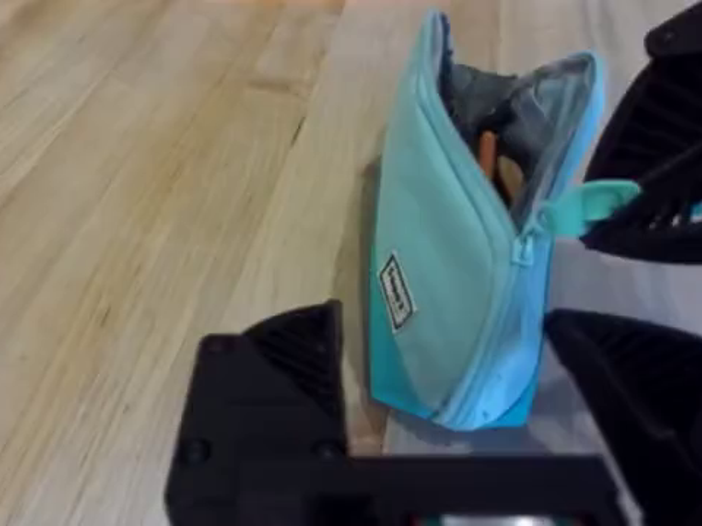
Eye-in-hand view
Please verify whether the lens is less than 5 inches from the table located at (x=87, y=294). (yes/no) No
Which has the lower depth value, the point at (x=18, y=88) or the bag located at (x=451, y=294)? bag located at (x=451, y=294)
is the camera less than 21 inches away from the point at (x=674, y=323)
(yes/no) Yes
I want to know how far the point at (x=464, y=136) is from the camera. Measure in inches. Digits only. 13.2
How far is the point at (x=484, y=443) from me, looking through this camera (inches)? Digits only. 10.0
